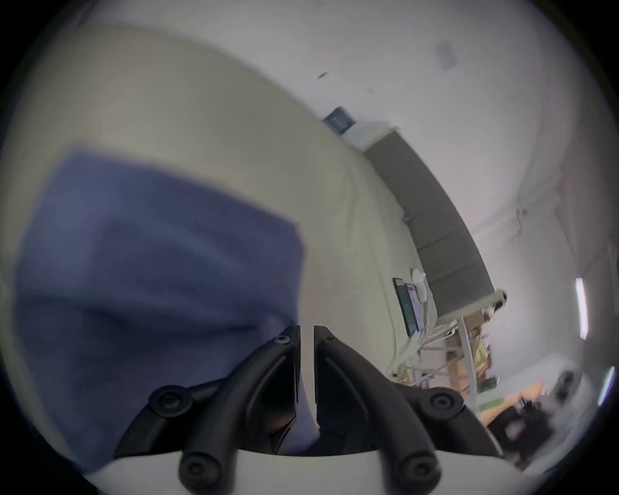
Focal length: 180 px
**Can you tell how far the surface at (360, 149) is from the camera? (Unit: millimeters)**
1163 millimeters

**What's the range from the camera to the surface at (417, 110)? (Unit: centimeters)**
87.9 centimeters

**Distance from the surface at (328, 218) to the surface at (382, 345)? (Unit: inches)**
10.3 inches

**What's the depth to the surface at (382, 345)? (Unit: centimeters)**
29.0 centimeters

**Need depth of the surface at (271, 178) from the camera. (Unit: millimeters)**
273 millimeters

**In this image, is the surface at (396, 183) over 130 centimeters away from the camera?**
no

